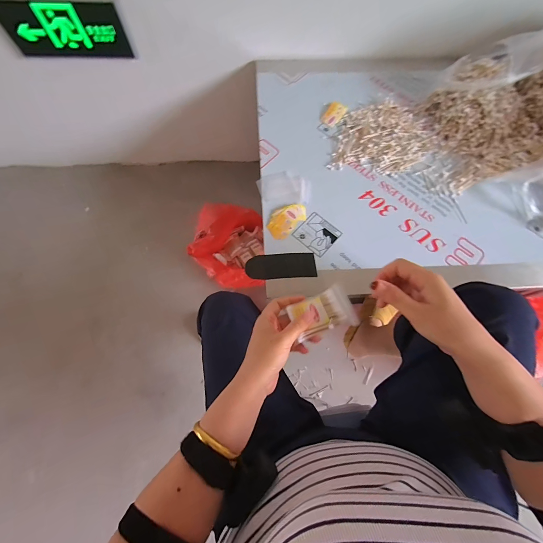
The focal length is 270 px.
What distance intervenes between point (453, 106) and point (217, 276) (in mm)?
878

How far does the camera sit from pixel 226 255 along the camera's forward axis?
1.042m

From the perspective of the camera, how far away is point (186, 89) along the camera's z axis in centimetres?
99.9

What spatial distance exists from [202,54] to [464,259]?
103.9 cm

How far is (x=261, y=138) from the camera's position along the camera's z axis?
78.1cm

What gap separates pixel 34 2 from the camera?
740 millimetres

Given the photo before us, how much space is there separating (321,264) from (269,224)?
6.41 inches

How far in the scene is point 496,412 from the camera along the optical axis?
27.7 cm

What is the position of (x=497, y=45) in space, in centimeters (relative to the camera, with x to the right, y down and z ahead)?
(62.3, -62.3, 74.6)

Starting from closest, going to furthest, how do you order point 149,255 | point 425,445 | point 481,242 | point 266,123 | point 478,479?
point 478,479 → point 425,445 → point 481,242 → point 266,123 → point 149,255

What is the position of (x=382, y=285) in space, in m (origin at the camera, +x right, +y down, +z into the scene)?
(0.130, 0.016, 0.318)

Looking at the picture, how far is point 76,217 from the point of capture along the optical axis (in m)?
0.888

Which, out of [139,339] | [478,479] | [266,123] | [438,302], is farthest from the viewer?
[139,339]

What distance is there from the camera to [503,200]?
73.1 cm

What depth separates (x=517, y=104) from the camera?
74.8 centimetres

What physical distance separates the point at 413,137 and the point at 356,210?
0.291 metres

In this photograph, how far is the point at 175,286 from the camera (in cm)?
106.9

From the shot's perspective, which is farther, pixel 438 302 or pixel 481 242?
pixel 481 242

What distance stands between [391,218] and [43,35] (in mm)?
1144

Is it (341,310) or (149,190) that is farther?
(149,190)

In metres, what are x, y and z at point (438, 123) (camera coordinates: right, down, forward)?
(0.487, -0.431, 0.790)

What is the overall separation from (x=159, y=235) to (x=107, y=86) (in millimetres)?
536

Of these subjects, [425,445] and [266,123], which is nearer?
[425,445]
